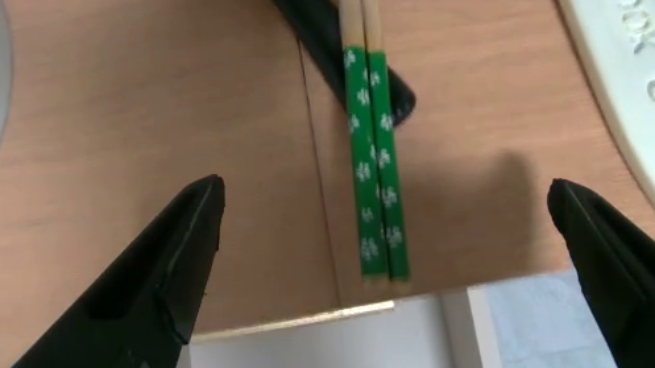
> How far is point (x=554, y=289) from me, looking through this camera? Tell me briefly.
Around 88.6 cm.
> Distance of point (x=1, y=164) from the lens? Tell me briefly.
The depth is 15.4 cm.
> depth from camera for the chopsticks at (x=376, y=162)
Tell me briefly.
It's 14.4 cm away.
